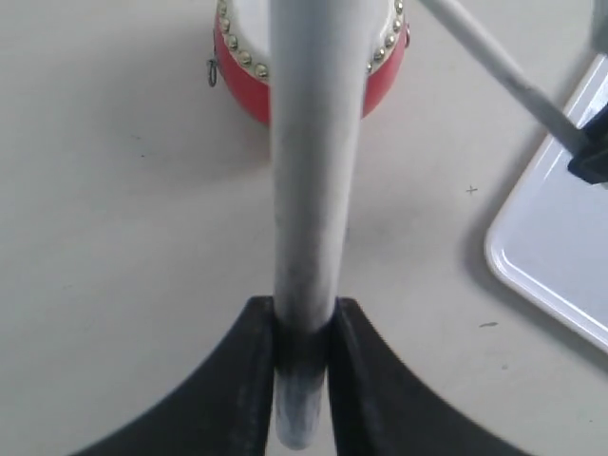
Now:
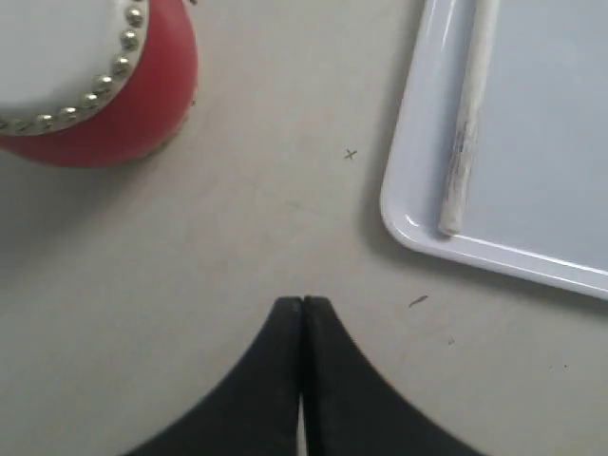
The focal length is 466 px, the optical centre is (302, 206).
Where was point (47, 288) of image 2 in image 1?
[196, 202]
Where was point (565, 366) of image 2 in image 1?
[589, 419]
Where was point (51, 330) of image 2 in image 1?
[188, 236]
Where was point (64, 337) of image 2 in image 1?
[196, 246]
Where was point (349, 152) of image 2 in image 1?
[471, 188]
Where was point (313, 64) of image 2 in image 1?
[467, 111]
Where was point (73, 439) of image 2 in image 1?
[173, 329]
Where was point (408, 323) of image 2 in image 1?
[475, 339]
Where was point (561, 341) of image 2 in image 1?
[592, 398]
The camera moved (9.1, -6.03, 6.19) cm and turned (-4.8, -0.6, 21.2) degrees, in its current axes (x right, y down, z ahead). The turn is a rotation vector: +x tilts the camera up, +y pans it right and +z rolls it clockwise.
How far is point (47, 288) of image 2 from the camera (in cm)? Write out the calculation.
Same point in image 1: (196, 202)
Lens distortion: small
Corrected for the turn = (196, 202) rotated by (4.8, 0.6, -21.2) degrees = (200, 202)
Disparity in x = 200 − 47 = 153 px
Pixels from centre = 200 − 302 = -102 px
Depth = (focal length × move right − pixels from centre × move ahead) ÷ disparity = (466 × 9.1 − (-102) × 6.19) ÷ 153 = (4240.6 − (-631.38)) ÷ 153 = 4871.98 ÷ 153 = 31.8 cm
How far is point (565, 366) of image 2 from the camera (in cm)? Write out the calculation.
Same point in image 1: (589, 419)
Lens distortion: small
Corrected for the turn = (589, 419) rotated by (4.8, 0.6, -21.2) degrees = (638, 260)
Disparity in y = 260 − 366 = -106 px
Pixels from centre = 260 − 206 = 54 px
Depth = (focal length × move down − pixels from centre × move ahead) ÷ disparity = (466 × (-6.03) − 54 × 6.19) ÷ (-106) = (-2809.98 − 334.26) ÷ (-106) = -3144.24 ÷ (-106) = 29.7 cm
